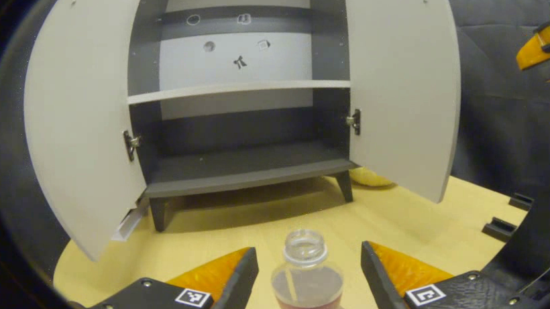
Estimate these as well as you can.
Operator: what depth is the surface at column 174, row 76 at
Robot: I'd estimate 56.8 centimeters.
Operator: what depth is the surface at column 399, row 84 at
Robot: I'd estimate 29.3 centimeters.
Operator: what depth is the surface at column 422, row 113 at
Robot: I'd estimate 26.0 centimeters.
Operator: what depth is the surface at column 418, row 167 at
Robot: I'd estimate 28.3 centimeters.
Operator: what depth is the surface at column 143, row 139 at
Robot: I'd estimate 42.1 centimeters.
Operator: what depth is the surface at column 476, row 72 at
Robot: I'd estimate 68.3 centimeters.
